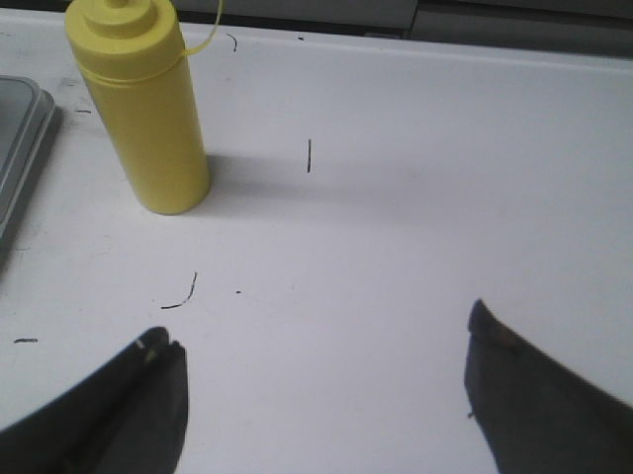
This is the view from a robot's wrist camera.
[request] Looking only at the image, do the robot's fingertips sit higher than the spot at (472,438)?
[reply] yes
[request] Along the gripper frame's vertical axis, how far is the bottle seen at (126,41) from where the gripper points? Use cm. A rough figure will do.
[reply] up by 7 centimeters
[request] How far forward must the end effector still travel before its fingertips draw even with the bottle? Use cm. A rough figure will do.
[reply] 18 centimeters
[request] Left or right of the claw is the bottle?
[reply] left
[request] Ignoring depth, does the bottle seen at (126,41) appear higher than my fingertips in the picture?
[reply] yes
